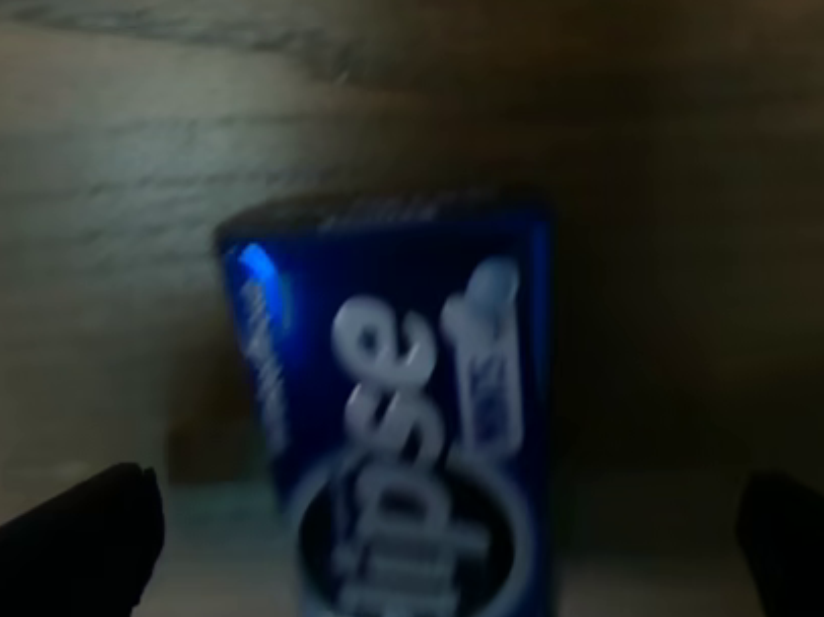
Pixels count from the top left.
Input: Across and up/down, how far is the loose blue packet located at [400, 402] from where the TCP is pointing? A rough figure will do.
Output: 7 mm to the left / 24 mm up
